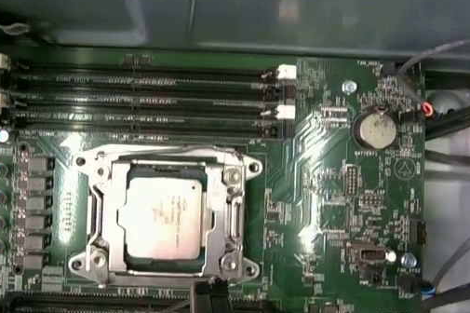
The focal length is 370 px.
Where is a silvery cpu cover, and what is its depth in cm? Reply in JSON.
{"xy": [235, 210], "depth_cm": 19.5}
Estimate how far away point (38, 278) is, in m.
0.20
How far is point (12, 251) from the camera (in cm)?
19.9
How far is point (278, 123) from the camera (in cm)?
18.9
